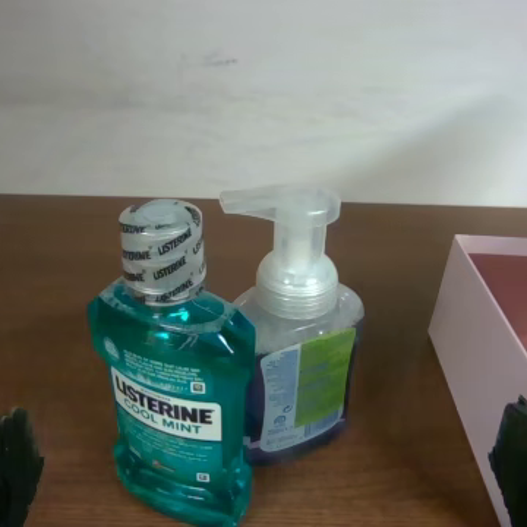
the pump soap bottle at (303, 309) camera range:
231 mm
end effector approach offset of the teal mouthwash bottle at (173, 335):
84 mm
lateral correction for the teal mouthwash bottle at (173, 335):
left
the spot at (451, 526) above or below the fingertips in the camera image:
below
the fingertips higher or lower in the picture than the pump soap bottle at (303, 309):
lower
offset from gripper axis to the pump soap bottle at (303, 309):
17 mm right, then 49 mm down
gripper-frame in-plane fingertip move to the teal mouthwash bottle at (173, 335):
37 mm left, then 35 mm down
